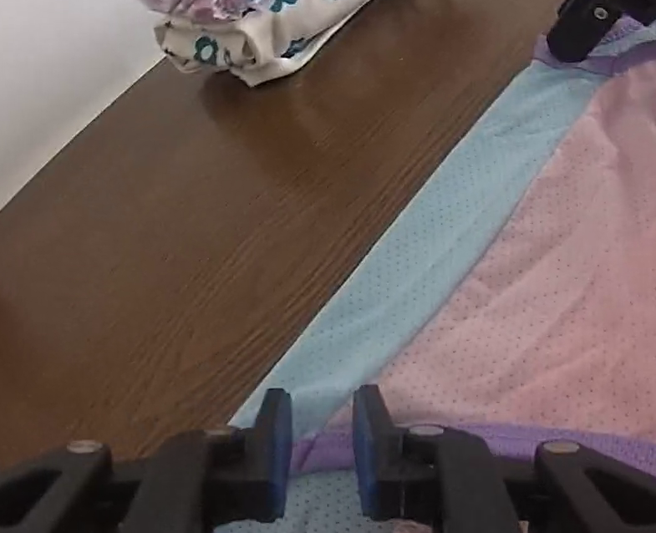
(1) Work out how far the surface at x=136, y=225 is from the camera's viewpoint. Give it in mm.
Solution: 328 mm
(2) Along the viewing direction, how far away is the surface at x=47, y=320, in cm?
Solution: 30.7 cm
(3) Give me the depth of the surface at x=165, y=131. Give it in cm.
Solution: 40.3 cm
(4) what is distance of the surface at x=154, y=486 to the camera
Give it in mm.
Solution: 84 mm
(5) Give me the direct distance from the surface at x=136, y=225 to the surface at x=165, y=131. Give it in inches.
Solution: 4.0 in
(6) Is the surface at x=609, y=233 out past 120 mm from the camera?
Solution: yes
